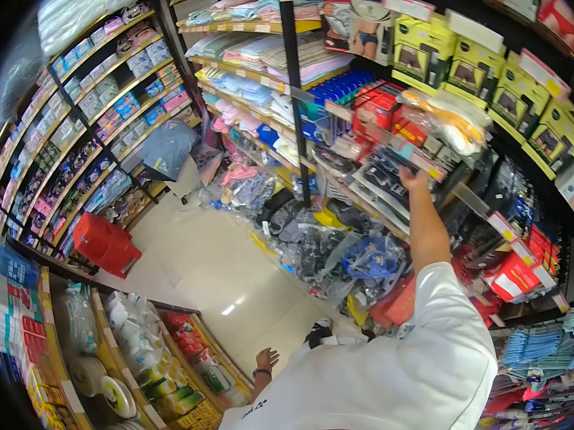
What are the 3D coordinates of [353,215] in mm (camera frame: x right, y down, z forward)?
(359, 1, 1150)

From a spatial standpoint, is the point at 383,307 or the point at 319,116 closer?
the point at 319,116

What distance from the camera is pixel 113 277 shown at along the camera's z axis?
5.338 ft

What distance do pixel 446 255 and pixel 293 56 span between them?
69.1cm

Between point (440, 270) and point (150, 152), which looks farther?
point (150, 152)

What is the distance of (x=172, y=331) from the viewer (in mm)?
1104

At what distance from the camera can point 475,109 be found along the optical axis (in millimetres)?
375

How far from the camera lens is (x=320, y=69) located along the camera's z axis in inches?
26.43

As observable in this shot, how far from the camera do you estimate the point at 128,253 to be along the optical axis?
1.673 m

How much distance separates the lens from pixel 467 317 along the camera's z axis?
0.179 m

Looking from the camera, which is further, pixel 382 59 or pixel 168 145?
pixel 168 145

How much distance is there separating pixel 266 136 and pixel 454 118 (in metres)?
0.944

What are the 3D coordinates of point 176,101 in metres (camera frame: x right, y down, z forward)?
(-1.015, -1.015, 1.606)

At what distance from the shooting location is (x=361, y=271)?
3.439ft

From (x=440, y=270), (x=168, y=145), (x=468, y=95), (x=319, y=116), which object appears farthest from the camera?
(x=168, y=145)

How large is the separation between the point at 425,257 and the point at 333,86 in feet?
2.140

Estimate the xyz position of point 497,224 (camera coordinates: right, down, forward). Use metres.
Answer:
(0.489, 0.020, 0.338)

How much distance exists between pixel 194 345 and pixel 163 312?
0.955 feet

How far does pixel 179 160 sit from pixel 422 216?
5.658 ft

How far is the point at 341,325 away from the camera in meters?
1.323

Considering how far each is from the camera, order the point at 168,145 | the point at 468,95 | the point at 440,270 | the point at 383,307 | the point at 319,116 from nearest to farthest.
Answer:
the point at 440,270 → the point at 468,95 → the point at 319,116 → the point at 383,307 → the point at 168,145

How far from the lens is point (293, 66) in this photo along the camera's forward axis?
0.596 metres

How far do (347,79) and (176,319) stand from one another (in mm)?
1632
